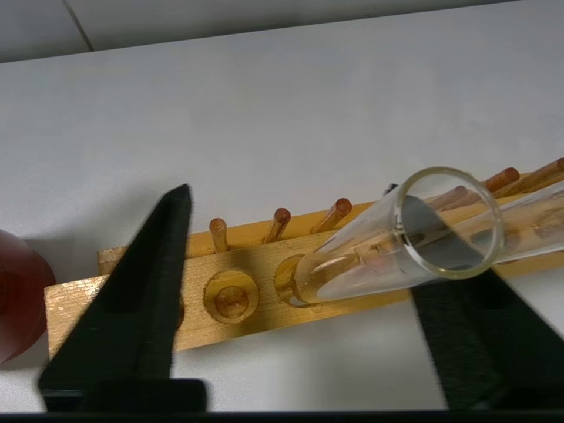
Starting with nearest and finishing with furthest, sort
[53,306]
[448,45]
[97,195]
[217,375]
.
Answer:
1. [53,306]
2. [217,375]
3. [97,195]
4. [448,45]

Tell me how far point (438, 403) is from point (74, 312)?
8.16 inches

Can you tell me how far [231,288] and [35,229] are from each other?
0.529 feet

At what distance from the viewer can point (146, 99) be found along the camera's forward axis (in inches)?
10.48

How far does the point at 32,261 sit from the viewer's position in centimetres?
19.9

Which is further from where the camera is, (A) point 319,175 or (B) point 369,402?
(A) point 319,175

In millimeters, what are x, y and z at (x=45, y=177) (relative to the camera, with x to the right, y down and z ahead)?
(-158, -23, 242)

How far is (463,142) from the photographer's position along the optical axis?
28.0 cm

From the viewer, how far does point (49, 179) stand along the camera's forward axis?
242mm

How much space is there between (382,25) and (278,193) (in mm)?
166

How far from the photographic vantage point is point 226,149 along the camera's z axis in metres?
0.26

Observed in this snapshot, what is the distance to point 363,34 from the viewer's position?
11.81 inches

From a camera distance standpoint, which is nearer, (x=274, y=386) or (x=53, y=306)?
(x=53, y=306)

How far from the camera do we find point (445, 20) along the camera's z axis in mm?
312

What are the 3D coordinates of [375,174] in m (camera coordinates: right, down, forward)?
(0.064, -0.026, 0.266)

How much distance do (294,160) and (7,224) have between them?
0.19 m

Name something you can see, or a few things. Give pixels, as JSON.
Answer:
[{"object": "yellow tube", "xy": [387, 259]}]

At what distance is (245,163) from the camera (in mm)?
259
